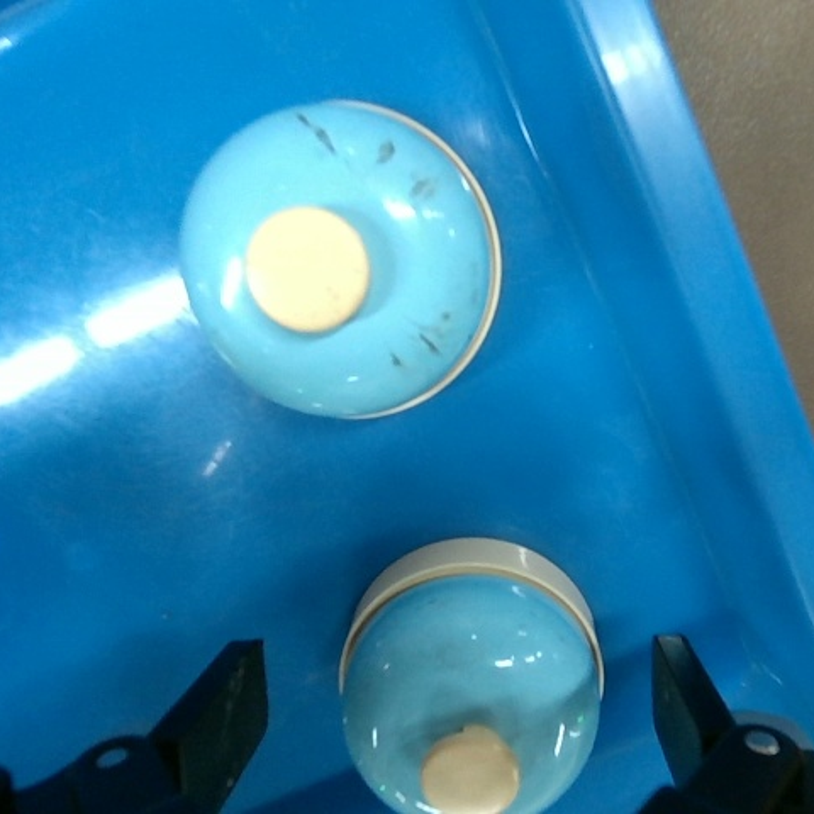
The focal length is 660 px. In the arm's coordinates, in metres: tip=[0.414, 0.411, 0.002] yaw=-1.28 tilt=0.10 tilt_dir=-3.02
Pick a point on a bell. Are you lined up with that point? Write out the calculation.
Bell: at (468, 670)
Going straight down, the gripper lands at: (459, 648)
Offset right in the image: about 0.004 m
Offset up in the image: about 0.013 m (measured in the arm's xy plane; from this camera angle, the point appears below the landing spot)
Image right, in the arm's axes = (cos(yaw), sin(yaw)) = (cos(-1.28), sin(-1.28)) = (0.287, -0.958)
Image up, in the arm's axes = (-sin(yaw), cos(yaw)) = (0.958, 0.287)
Move = offset right * image right + offset up * image up = 0.004 * (0.287, -0.958) + 0.013 * (0.958, 0.287) = (0.014, 0.000) m
Goal = tip + move = (0.414, 0.411) + (0.014, 0.000) = (0.428, 0.411) m
Distance to move = sqrt(0.014^2 + 0.000^2) = 0.014 m
Lined up (within 0.02 m)? 0.014 < 0.02, so yes
